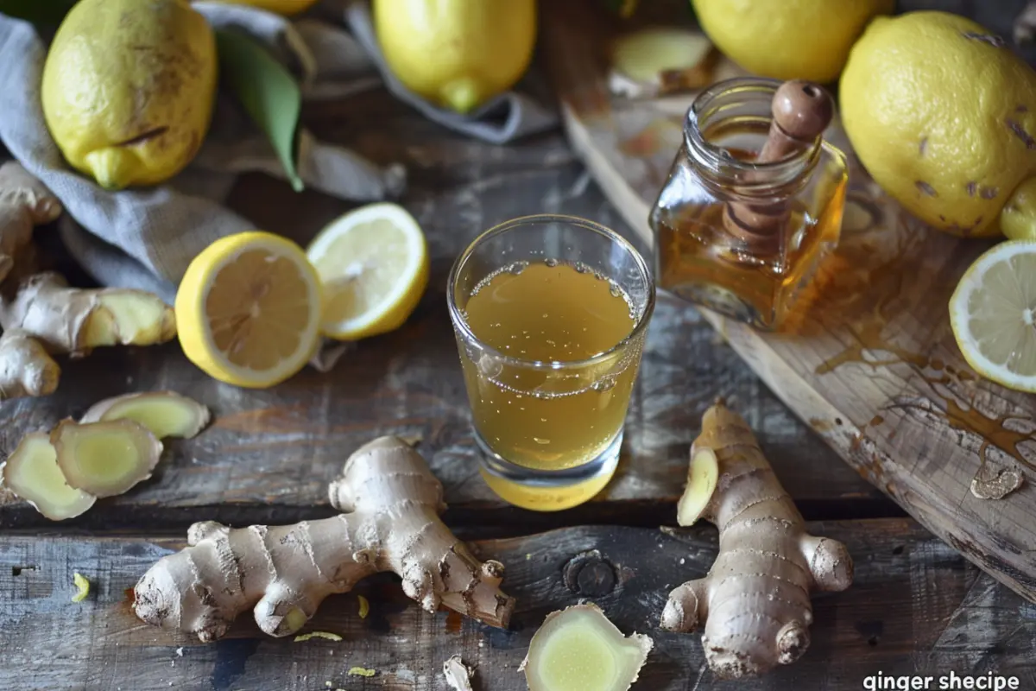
- Let me know the depth of the drinking glass at 549,353. Measure in centimeters. Return JSON.
- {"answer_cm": 54}
- Let me know the depth of the honey jar at 751,200. Measure in centimeters. Return JSON.
- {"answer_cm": 56}
- Let me know the depth of the lemon slice at 249,310. Measure in centimeters. Return JSON.
- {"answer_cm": 58}
- Let me know the depth of the ginger root at 326,557. Measure in centimeters. Return JSON.
- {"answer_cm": 53}
- Let me know the depth of the sliced ginger piece at 154,412. Measure in centimeters. Return JSON.
- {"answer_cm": 58}
- Let me know the depth of the wooden honey dipper at 779,144. Measure in centimeters. Return JSON.
- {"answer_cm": 55}
